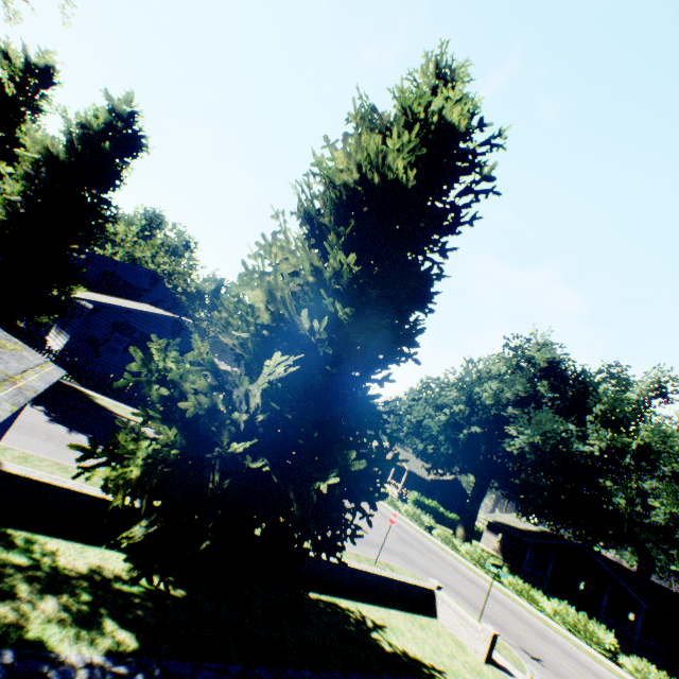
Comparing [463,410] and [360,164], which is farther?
[463,410]

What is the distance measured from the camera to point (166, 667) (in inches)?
213

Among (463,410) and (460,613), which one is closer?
(460,613)

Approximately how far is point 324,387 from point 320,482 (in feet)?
7.62

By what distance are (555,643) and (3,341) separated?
1038 inches

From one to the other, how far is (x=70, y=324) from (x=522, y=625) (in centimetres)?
3318

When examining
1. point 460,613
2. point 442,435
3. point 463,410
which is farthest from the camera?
point 442,435

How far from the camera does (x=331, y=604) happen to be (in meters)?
10.0

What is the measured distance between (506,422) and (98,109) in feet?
129

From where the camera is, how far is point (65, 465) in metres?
9.81

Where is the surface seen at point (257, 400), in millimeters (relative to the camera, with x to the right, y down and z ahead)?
(-1477, 1096, 6098)

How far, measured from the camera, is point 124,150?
20.6m

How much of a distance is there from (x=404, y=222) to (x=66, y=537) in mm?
10477

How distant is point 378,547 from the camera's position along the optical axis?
18531 mm

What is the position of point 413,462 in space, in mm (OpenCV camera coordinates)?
(11280, 18746, 51938)

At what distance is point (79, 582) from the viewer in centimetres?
615

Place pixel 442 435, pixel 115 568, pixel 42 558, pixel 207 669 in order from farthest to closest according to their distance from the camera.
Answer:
pixel 442 435 > pixel 115 568 > pixel 42 558 > pixel 207 669

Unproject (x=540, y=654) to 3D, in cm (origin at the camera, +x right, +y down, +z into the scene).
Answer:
(894, 1399, 1510)

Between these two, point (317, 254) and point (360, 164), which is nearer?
point (360, 164)

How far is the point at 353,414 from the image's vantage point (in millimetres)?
7375

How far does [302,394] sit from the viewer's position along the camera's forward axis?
8.01m

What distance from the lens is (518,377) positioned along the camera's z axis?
1359 inches

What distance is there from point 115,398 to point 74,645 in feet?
61.6
